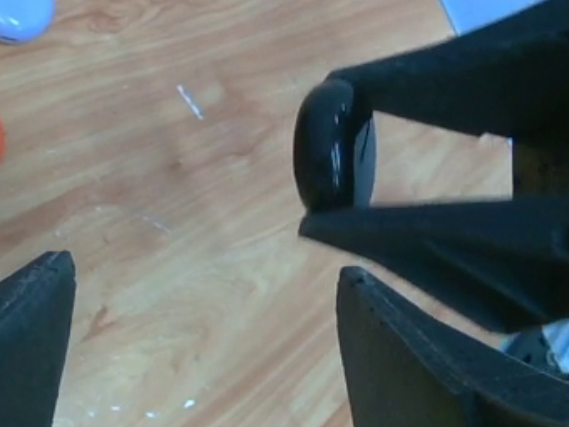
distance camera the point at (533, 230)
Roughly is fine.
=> 0.18 m
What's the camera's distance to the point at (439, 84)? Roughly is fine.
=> 0.22 m
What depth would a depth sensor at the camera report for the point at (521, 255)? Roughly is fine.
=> 0.19 m
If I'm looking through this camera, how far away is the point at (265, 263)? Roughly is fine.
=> 0.43 m
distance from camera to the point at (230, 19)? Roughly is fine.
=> 0.47 m
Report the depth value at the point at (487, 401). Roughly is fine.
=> 0.08 m
